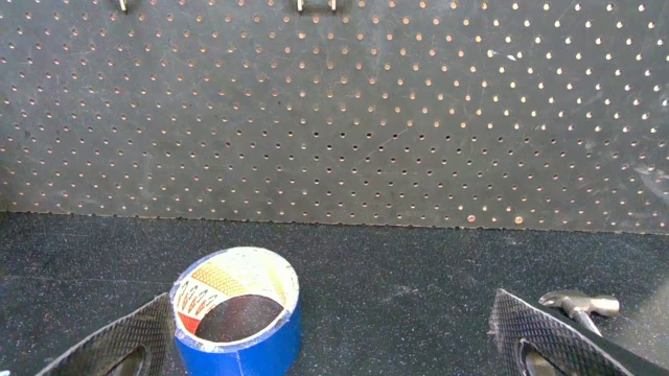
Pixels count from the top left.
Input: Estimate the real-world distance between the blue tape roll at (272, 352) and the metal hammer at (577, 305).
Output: 23.9 cm.
